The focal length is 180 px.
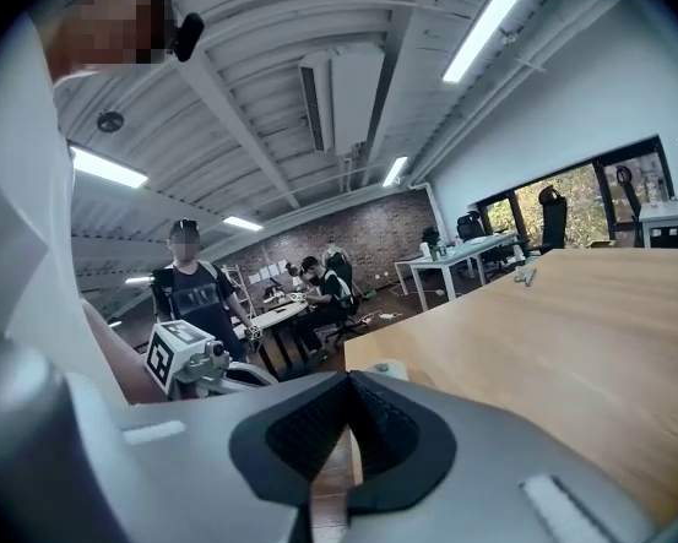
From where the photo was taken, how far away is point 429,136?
292.5 centimetres

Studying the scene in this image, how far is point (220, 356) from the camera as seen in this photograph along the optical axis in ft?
0.737

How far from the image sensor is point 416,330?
52.5 centimetres

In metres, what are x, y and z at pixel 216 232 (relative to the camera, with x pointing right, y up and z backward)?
(-2.859, 0.935, -3.914)

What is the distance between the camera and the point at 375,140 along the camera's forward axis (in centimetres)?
238.7

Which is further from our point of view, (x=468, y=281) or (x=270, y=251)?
(x=270, y=251)

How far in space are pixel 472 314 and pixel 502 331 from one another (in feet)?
0.446

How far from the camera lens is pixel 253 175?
2733mm

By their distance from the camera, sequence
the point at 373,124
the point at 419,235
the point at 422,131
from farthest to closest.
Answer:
the point at 419,235 → the point at 422,131 → the point at 373,124

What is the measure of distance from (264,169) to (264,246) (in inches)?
93.10

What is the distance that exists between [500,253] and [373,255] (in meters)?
2.705

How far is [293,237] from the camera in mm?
4372

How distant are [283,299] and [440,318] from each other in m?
2.760

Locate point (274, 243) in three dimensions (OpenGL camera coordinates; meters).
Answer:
(-1.570, 0.688, -4.376)

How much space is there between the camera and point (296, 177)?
322.5cm

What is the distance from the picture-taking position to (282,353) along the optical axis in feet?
6.957

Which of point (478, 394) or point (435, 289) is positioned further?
point (435, 289)
